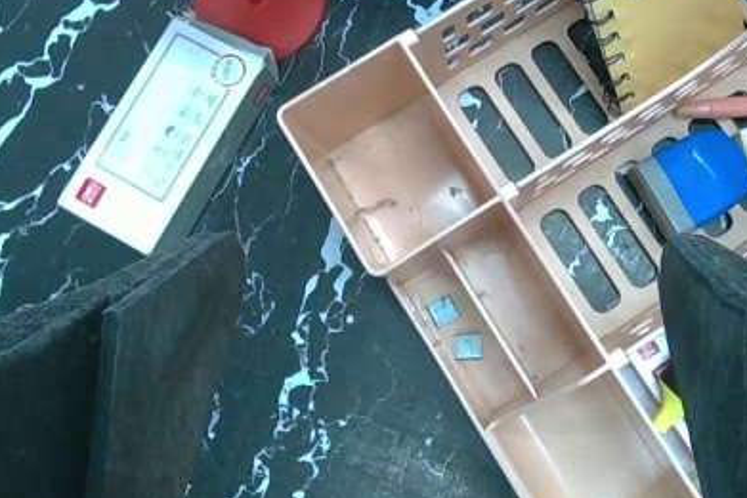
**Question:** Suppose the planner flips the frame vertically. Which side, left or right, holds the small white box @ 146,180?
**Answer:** left

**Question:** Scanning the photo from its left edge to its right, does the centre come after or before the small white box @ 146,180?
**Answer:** after

